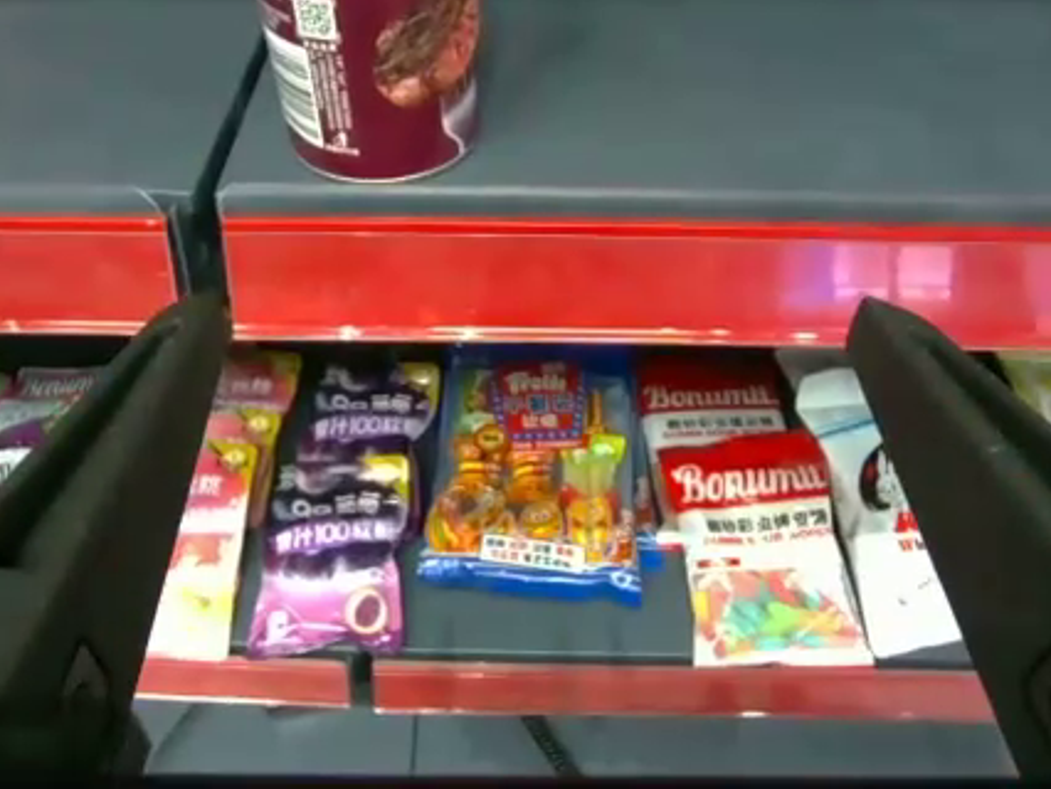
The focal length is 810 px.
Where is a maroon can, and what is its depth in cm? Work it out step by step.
Pixel: (366, 25)
Opposite edges: (267, 41), (479, 41)
Apparent size = 479 - 267 = 212 px
Actual size ~ 6.3 cm
Depth = focal length * actual size / apparent size = 810 * 6.3 / 212 = 24.1 cm
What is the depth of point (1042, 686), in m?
0.08
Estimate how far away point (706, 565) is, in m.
0.59
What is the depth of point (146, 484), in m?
0.09
